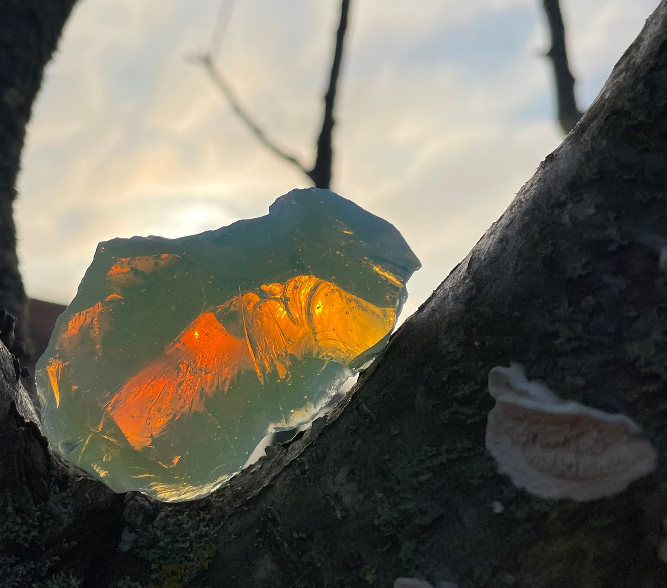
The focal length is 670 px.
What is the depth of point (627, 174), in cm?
14.2
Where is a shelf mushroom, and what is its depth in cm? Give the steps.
Pixel: (561, 442)
Edge pixels: (491, 410), (641, 477)
Apparent span = √((641 - 491)² + (477 - 410)²) = 164 px
Real span ≈ 3.4 cm
Depth = focal length × real span / apparent span = 670 × 3.4 / 164 = 13.9 cm
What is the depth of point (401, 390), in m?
0.16
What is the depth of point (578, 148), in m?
0.15
